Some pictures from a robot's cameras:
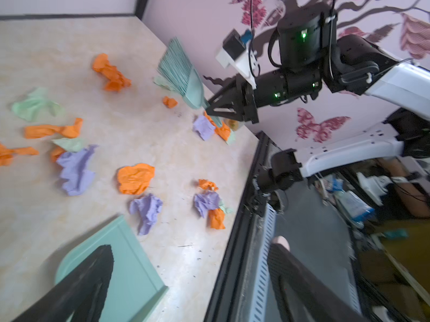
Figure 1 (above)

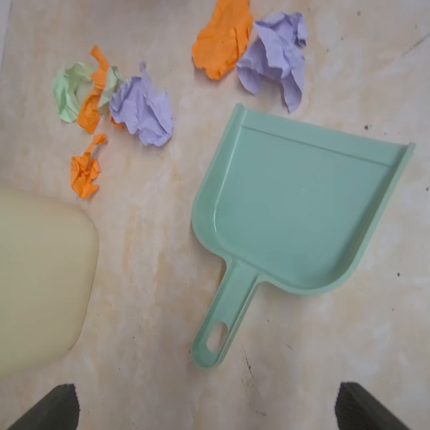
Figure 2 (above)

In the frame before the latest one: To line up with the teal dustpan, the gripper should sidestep left.
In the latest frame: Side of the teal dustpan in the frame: right.
